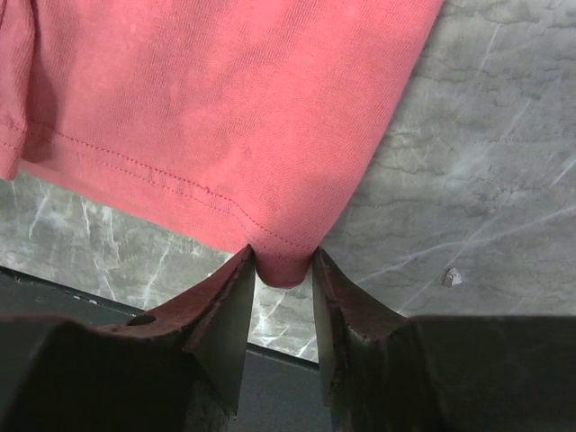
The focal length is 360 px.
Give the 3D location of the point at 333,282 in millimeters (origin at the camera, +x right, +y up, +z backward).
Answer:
(11, -20, -104)

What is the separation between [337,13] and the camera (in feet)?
0.336

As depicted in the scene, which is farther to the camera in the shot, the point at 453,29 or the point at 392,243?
the point at 392,243

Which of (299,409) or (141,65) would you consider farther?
(299,409)

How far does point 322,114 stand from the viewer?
0.117m

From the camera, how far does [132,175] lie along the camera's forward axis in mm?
149

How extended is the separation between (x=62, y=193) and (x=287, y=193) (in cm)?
11.8

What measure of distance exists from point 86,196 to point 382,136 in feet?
0.447

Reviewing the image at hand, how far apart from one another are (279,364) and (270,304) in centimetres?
4.1

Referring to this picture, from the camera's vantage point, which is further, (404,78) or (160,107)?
(160,107)

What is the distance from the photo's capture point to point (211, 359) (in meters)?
0.079

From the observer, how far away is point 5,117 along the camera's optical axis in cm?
13.4

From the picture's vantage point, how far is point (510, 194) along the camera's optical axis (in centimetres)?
11.8

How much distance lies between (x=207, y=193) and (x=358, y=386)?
10.7 centimetres

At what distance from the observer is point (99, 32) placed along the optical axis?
12.3cm

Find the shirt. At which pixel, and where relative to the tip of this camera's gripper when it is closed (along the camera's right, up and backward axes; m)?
(225, 107), offset (-0.020, 0.057, 0.021)

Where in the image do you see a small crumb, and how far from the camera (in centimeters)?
[454,278], 13.9 centimeters

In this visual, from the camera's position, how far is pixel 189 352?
0.063m

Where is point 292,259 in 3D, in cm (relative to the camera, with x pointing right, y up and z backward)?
(-0.1, -1.9, -14.6)
